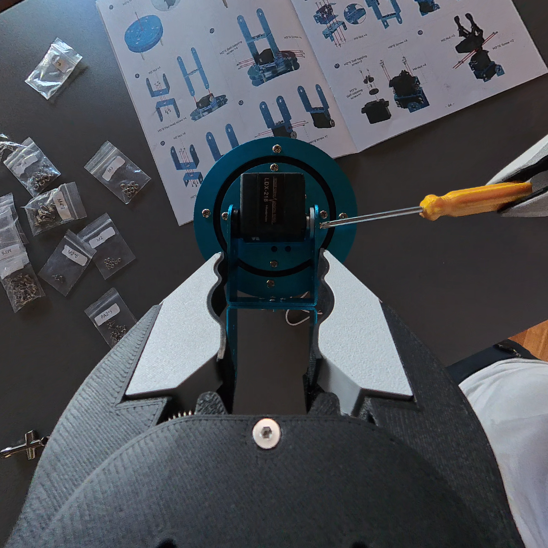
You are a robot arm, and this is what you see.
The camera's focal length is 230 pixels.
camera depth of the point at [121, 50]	26.1 centimetres
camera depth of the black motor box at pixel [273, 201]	14.2 centimetres
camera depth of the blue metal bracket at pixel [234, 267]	15.4 centimetres
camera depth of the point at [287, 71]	23.9 centimetres
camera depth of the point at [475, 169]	23.7 centimetres
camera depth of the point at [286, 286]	16.1 centimetres
